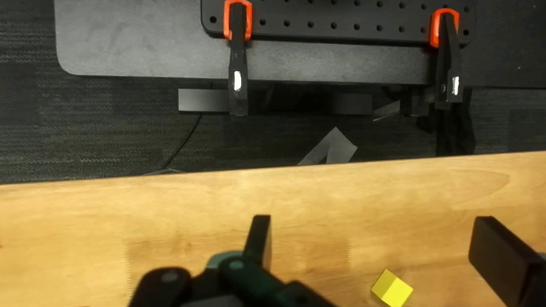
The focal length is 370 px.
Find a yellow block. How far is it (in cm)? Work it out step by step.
Pixel: (392, 290)
Endpoints: (377, 280), (405, 300)
Size in the image = sqrt((405 - 377)^2 + (300 - 280)^2) = 34 px
Real size: about 4.1 cm
Distance from the camera = focal length * real size / size in the image = 370 * 4.1 / 34 = 44.6 cm
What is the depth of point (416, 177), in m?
0.48
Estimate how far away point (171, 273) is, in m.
0.11
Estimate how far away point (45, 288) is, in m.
0.43
